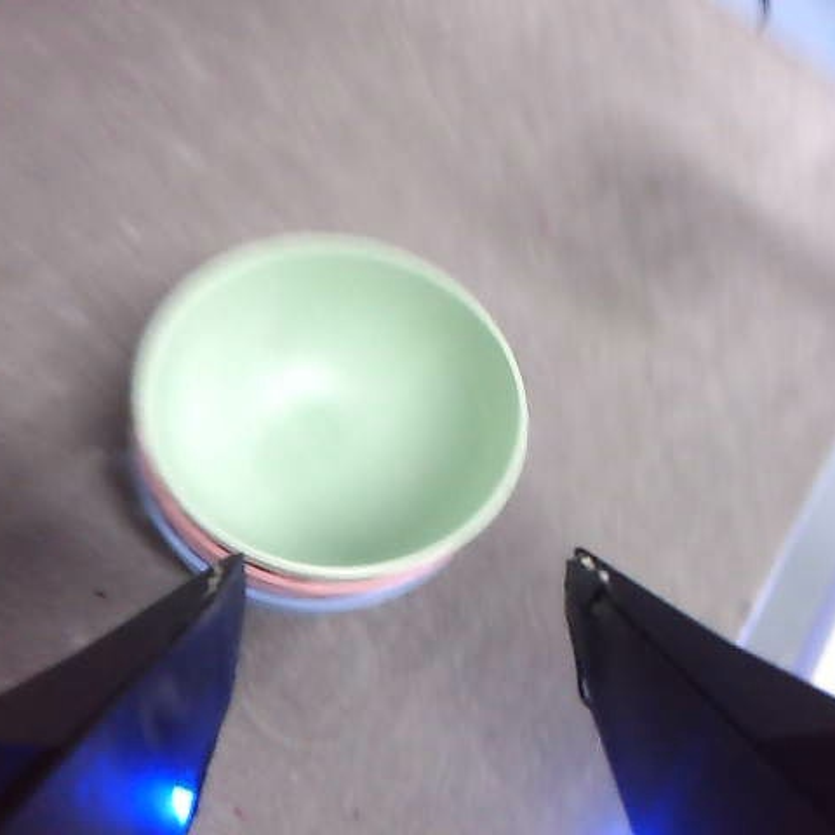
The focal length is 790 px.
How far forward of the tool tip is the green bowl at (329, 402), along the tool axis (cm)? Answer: 25.9 centimetres.
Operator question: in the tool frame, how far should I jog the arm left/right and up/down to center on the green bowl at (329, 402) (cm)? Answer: Left 3.9 centimetres; down 5.9 centimetres.
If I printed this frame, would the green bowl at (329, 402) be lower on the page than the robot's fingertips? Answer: No.
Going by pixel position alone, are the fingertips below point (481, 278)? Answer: Yes.
